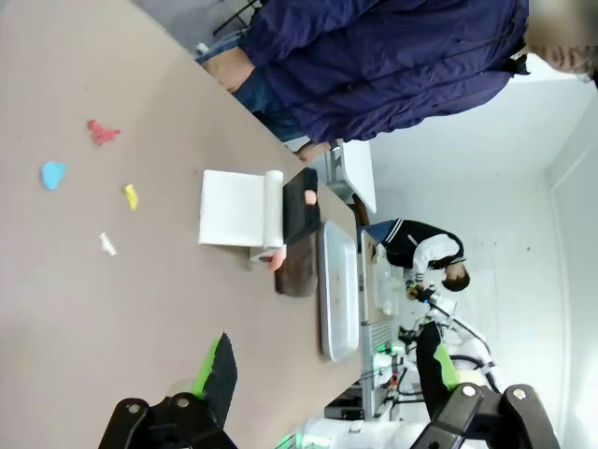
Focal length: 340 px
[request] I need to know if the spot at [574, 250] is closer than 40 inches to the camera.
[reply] nope
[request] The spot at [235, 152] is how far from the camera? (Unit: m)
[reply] Close to 0.538 metres.
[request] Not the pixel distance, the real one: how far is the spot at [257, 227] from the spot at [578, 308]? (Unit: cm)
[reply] Estimated: 351.6 centimetres.
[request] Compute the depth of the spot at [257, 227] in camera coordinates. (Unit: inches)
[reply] Roughly 17.9 inches.
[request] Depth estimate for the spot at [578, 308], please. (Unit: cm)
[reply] The camera is 244.4 centimetres from the spot at [578, 308].
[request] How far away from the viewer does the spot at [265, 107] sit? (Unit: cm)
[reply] It's roughly 77.6 centimetres from the lens.
